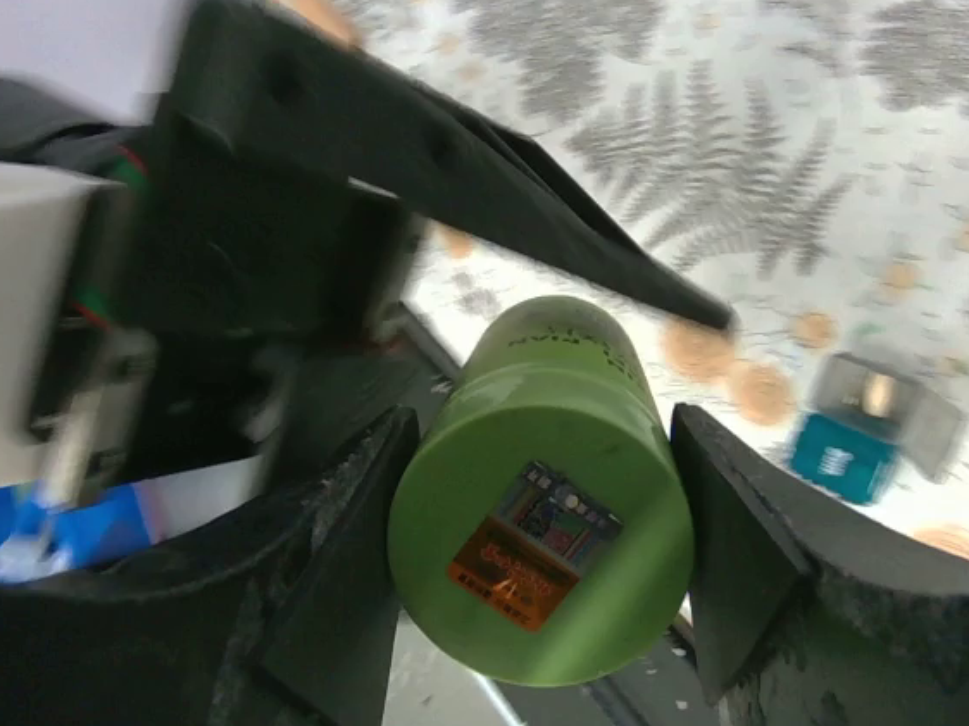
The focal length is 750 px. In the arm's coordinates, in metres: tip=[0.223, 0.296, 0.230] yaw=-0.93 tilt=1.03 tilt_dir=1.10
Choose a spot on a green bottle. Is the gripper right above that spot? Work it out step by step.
Green bottle: at (538, 514)
Going straight down, the gripper lands at: (848, 369)
Error right in the picture ≈ 0.021 m, ignoring height (the point only appears left of the landing spot because of the viewpoint)
Error up in the picture ≈ -0.010 m
Picture right, in the arm's axes = (cos(yaw), sin(yaw)) = (cos(-0.93), sin(-0.93)) = (0.598, -0.802)
Picture up, in the arm's axes = (-sin(yaw), cos(yaw)) = (0.802, 0.598)
Move = error right × picture right + error up × picture up = 0.021 × (0.598, -0.802) + (-0.010) × (0.802, 0.598) = (0.005, -0.023) m
Goal = tip + move = (0.223, 0.296) + (0.005, -0.023) = (0.228, 0.273) m
Distance to move = √(0.005² + (-0.023)²) = 0.024 m
Lined up (within 0.02 m)? 0.024 ≥ 0.02, so no
